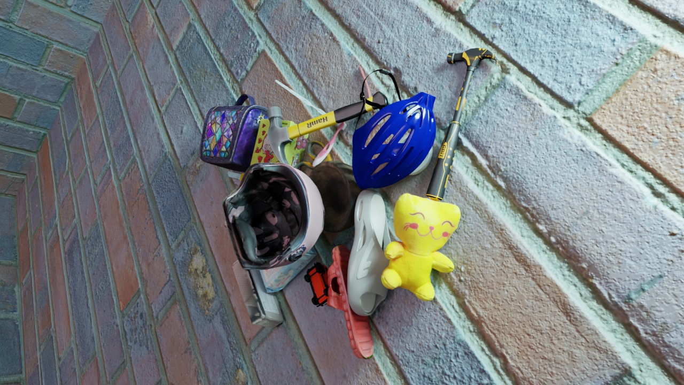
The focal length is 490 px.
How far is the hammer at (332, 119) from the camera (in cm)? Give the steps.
Edges: (269, 120), (387, 103)
Physical size across the view: about 28.8 cm
Size in pixels = sqrt((387 - 269)^2 + (120 - 103)^2) = 119 px
Distance = focal length * physical size / size in pixels = 490 * 28.8 / 119 = 118.6 cm
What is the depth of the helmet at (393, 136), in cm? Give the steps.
Edges: (381, 69), (381, 187)
Physical size across the view: about 24.5 cm
Size in pixels = 187 - 69 = 118 px
Distance = focal length * physical size / size in pixels = 490 * 24.5 / 118 = 101.7 cm
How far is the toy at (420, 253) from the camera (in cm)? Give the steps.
Edges: (440, 201), (418, 298)
Physical size across the view: about 19.3 cm
Size in pixels = sqrt((440 - 418)^2 + (298 - 201)^2) = 99 px
Distance = focal length * physical size / size in pixels = 490 * 19.3 / 99 = 95.5 cm
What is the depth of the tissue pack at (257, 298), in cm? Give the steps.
Edges: (237, 261), (261, 326)
Physical size across the view: about 17.6 cm
Size in pixels = sqrt((261 - 237)^2 + (326 - 261)^2) = 69 px
Distance = focal length * physical size / size in pixels = 490 * 17.6 / 69 = 125.0 cm
